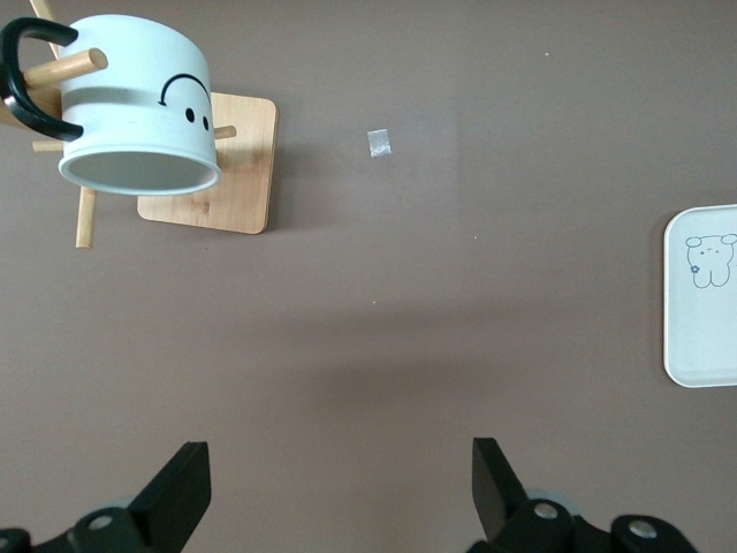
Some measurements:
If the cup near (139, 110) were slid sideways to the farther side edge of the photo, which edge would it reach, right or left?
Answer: right
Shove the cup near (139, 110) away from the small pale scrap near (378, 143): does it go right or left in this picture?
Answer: left
